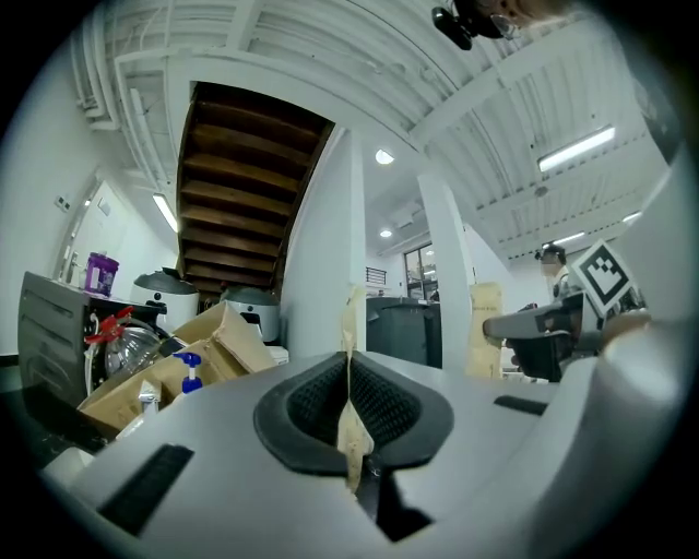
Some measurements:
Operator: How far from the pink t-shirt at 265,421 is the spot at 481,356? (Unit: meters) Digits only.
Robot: Not in view.
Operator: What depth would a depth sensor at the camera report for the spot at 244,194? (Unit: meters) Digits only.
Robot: 1.37
